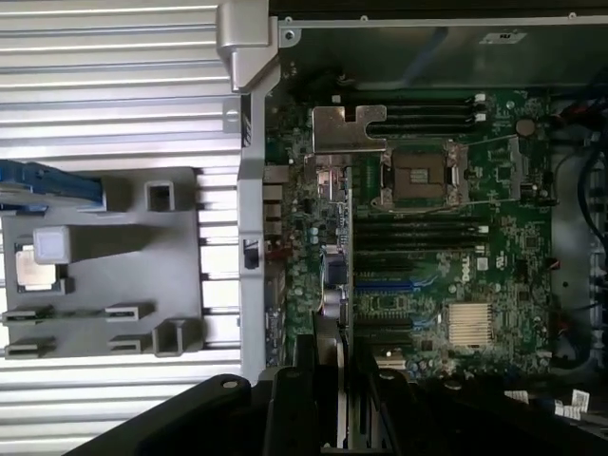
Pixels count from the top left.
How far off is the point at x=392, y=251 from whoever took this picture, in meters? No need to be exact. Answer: Maybe 0.39 m.
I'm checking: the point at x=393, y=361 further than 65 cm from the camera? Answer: no
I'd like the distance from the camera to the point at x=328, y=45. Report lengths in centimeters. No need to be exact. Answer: 29 cm.
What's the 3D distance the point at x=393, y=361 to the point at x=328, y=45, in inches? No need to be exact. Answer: I get 12 in.
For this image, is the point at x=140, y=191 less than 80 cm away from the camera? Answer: yes
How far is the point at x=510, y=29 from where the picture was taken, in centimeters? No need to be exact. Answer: It's about 26 cm away.
